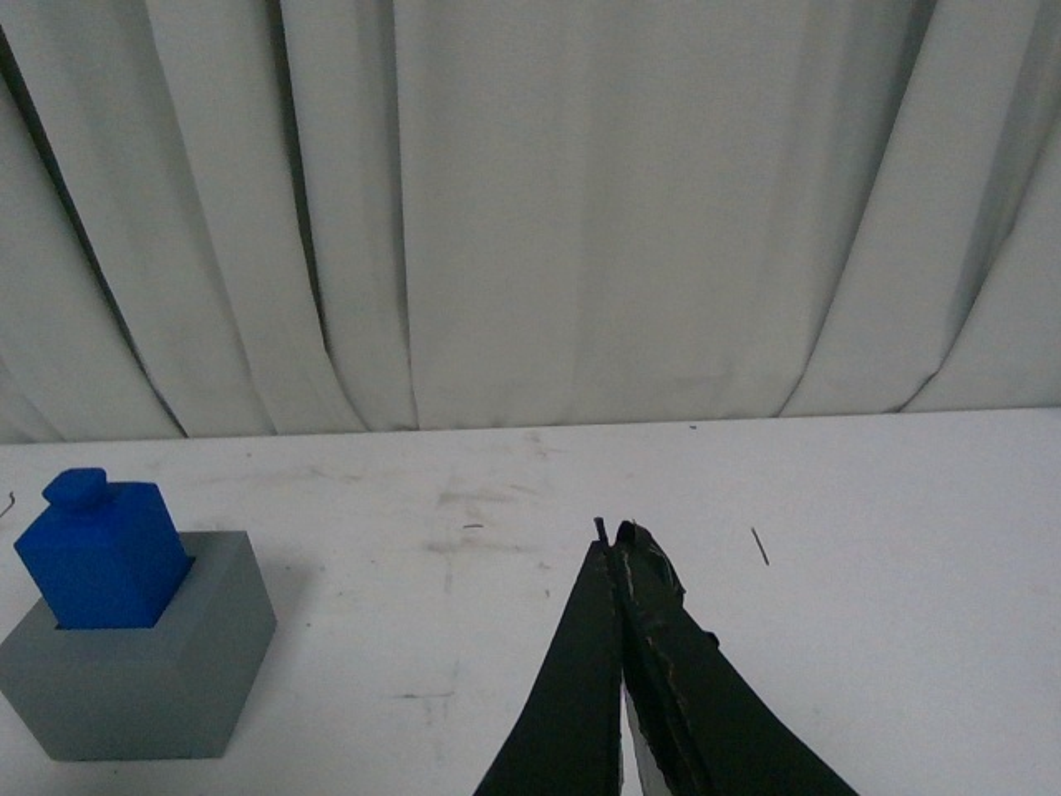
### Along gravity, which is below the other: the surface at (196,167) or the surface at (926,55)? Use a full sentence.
The one that's lower is the surface at (196,167).

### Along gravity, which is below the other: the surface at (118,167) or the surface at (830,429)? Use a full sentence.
The one that's lower is the surface at (830,429).

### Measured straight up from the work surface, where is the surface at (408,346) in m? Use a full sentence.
The surface at (408,346) is 0.097 meters above the work surface.

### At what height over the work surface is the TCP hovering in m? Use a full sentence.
The fingertips are 0.267 meters off the work surface.

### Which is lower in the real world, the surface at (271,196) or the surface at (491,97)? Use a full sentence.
The one that's lower is the surface at (271,196).

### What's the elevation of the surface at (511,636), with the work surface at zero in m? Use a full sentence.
Measured up from the work surface, the surface at (511,636) is at 0.000 meters.

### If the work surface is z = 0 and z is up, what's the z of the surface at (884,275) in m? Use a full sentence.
The surface at (884,275) is 0.155 meters above the work surface.

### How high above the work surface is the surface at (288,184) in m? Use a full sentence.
Relative to the work surface, the height of the surface at (288,184) is 0.234 meters.

